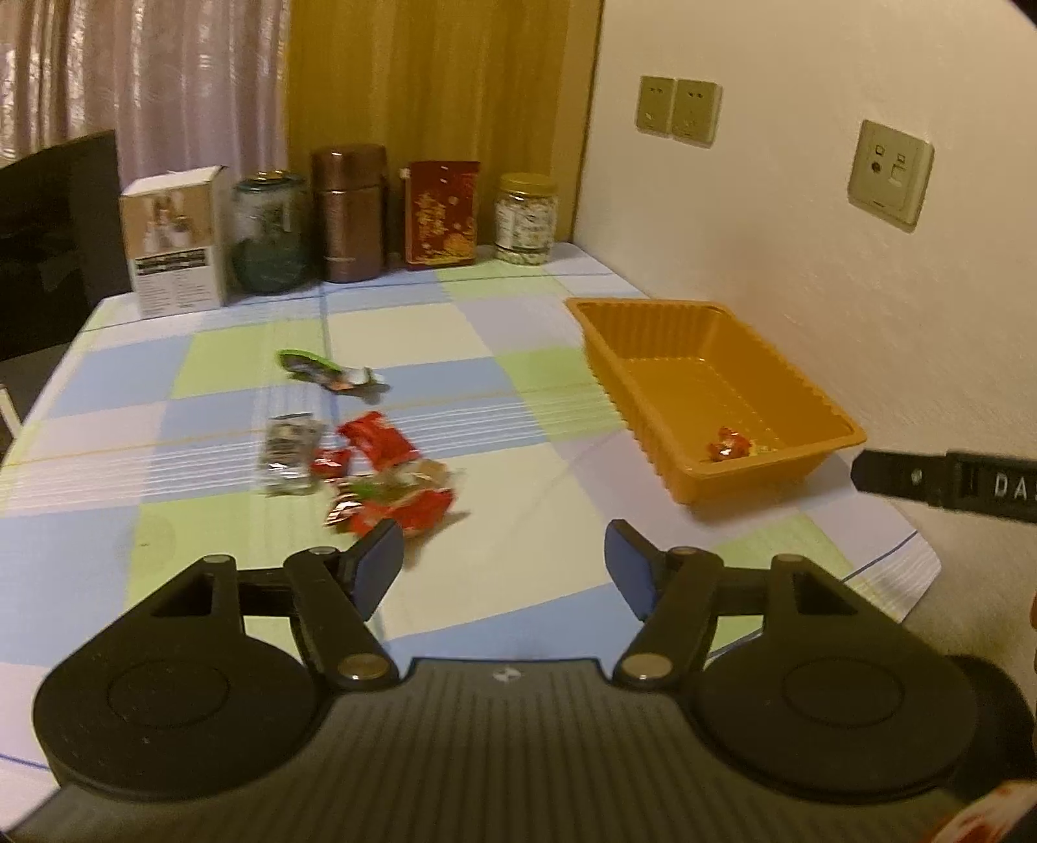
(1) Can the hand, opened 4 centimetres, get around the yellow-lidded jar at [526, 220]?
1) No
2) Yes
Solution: 1) No
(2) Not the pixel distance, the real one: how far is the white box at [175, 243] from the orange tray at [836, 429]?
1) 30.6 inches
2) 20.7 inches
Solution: 1) 30.6 inches
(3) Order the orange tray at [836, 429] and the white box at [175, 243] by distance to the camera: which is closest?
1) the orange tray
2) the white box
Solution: 1) the orange tray
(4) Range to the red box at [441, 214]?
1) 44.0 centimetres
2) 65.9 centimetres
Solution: 2) 65.9 centimetres
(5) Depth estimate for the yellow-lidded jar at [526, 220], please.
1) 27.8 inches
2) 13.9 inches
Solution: 1) 27.8 inches
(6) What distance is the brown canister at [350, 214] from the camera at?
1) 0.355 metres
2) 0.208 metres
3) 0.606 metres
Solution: 3) 0.606 metres
